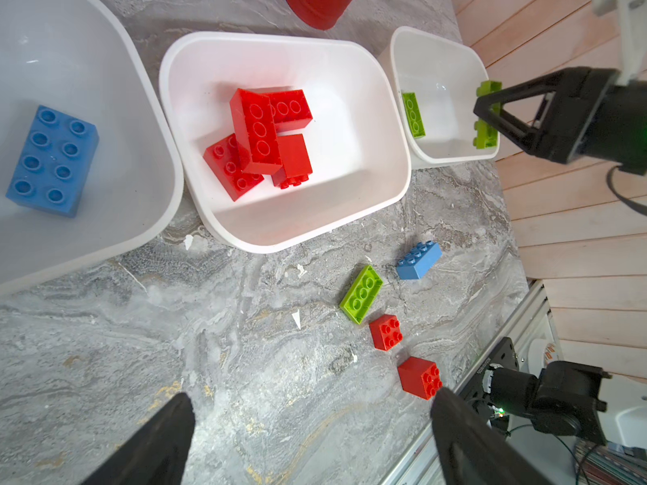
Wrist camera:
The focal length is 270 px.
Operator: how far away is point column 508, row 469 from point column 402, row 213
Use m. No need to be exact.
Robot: about 0.36m
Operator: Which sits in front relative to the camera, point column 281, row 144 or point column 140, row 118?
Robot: point column 140, row 118
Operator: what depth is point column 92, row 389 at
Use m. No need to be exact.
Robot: about 0.19m
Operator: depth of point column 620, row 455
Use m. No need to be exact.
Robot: about 0.60m
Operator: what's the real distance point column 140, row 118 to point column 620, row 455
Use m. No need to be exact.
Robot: about 1.01m
